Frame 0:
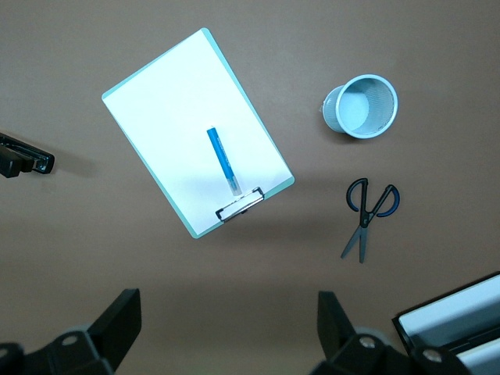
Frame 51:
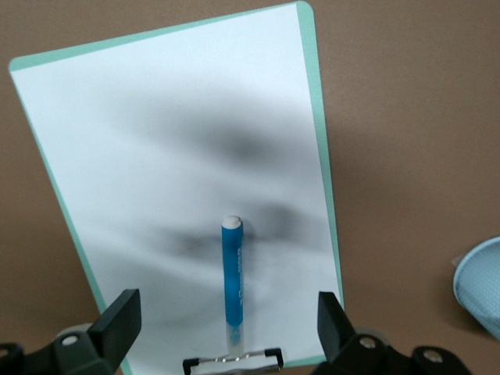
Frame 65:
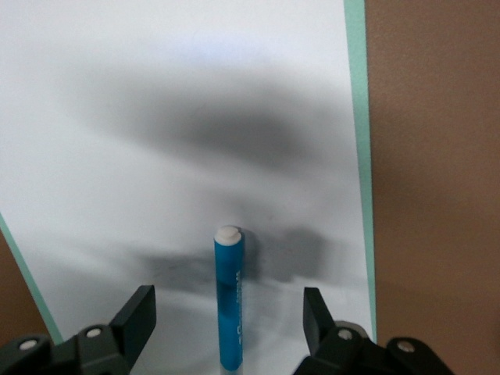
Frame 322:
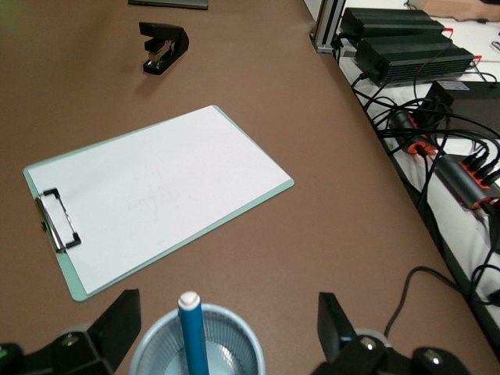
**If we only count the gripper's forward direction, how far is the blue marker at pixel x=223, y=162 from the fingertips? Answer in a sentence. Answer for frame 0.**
Moving straight along its axis, the tool tip reaches the level of the blue marker at pixel x=223, y=162 after 0.382 meters.

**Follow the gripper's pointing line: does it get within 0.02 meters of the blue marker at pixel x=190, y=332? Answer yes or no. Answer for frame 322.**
No

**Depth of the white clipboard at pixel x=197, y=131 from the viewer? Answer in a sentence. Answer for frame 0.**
The white clipboard at pixel x=197, y=131 lies at roughly 0.538 meters from the camera.

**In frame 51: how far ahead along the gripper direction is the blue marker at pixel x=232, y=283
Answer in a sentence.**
The along-axis distance from the fingertips to the blue marker at pixel x=232, y=283 works out to 0.084 meters.

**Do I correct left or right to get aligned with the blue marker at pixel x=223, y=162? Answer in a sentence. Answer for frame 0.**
Relative to my fingers, the blue marker at pixel x=223, y=162 is on my left.

